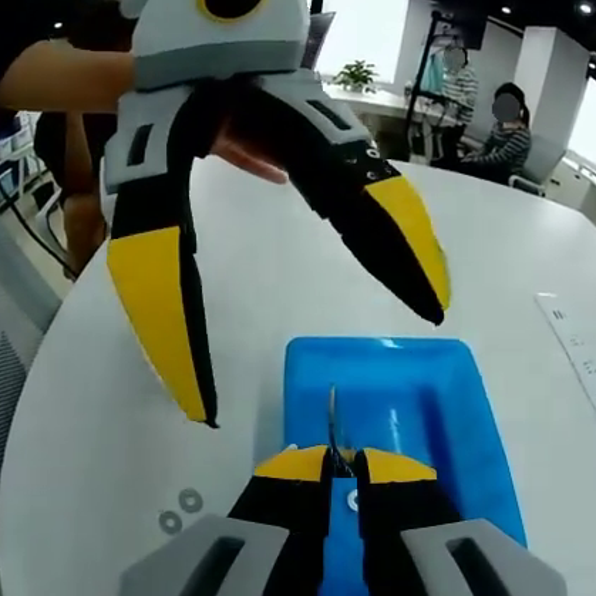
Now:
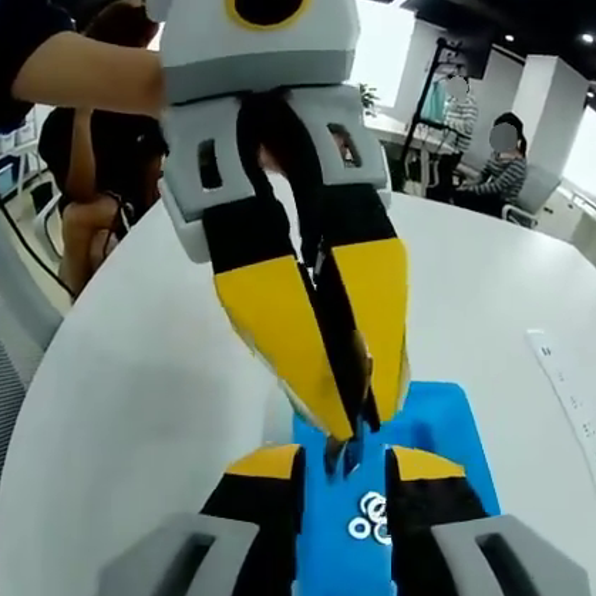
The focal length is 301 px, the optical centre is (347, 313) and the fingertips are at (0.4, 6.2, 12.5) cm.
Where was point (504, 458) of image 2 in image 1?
[516, 424]
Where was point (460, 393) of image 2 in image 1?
[466, 351]
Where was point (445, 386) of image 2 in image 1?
[450, 343]
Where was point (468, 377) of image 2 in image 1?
[476, 338]
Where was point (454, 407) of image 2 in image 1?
[460, 367]
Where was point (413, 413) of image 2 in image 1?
[417, 373]
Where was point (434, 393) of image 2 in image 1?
[438, 351]
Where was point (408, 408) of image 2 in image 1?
[412, 369]
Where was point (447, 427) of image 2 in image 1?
[453, 389]
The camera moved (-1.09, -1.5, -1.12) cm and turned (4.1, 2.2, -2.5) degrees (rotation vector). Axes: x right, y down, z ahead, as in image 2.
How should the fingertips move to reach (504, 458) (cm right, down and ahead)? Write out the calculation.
Same point in image 1: (516, 424)
Lens distortion: too large to triangulate
Estimated depth ≈ 22.1 cm
Right of the camera ≈ 14.1 cm
Down from the camera ≈ 13.1 cm
From the fingertips = (right, down, depth) - fingertips = (14.1, 13.1, 22.1) - (0.4, 6.2, 12.5) = (13.7, 6.9, 9.6) cm
Between the fingers? no
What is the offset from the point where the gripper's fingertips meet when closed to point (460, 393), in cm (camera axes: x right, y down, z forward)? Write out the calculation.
Same point in image 1: (466, 351)
Lens distortion: too large to triangulate
Estimated depth ≈ 20.3 cm
Right of the camera ≈ 8.2 cm
Down from the camera ≈ 5.8 cm
From the fingertips = (right, down, depth) - fingertips = (8.2, 5.8, 20.3) - (0.4, 6.2, 12.5) = (7.8, -0.4, 7.8) cm
Between the fingers? no
